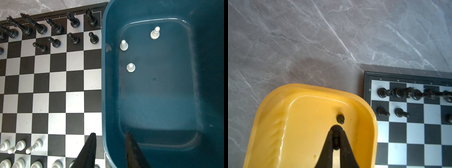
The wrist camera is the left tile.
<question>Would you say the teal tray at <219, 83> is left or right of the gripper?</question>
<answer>Right.</answer>
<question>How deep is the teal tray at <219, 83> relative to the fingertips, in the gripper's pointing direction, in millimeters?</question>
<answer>63 mm.</answer>
